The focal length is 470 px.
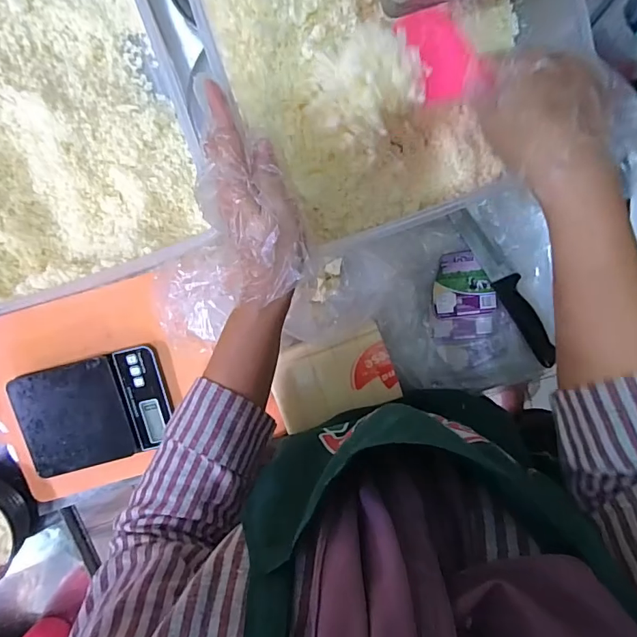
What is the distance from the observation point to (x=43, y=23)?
52.8cm

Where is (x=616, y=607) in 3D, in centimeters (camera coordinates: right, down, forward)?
(11.9, 11.6, 17.9)

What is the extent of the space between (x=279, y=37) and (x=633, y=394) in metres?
0.396

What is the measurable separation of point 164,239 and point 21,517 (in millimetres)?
401

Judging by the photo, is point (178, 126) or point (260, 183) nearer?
point (260, 183)

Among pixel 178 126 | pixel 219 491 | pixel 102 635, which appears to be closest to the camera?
pixel 102 635

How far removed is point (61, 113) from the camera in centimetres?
50.5

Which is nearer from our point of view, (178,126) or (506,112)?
(506,112)

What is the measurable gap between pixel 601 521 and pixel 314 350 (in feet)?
1.012

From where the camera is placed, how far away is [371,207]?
460 millimetres

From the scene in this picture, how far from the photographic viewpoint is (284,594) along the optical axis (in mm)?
228

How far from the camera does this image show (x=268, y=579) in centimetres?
23.7

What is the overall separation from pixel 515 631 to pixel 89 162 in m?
0.556

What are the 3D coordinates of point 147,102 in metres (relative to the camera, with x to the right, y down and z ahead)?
(-0.191, -0.238, 0.540)

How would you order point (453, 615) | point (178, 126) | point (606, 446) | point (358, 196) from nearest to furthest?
point (453, 615) < point (606, 446) < point (358, 196) < point (178, 126)

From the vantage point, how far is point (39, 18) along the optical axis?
527 millimetres

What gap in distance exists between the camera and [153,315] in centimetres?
55.9

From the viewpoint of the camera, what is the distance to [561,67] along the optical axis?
328 mm

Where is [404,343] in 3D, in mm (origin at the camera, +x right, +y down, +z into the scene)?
(102, 31, 555)

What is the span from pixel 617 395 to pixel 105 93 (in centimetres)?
56.8

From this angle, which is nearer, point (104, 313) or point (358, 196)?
point (358, 196)

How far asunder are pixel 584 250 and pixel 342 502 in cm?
22.6

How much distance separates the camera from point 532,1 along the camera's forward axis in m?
0.433
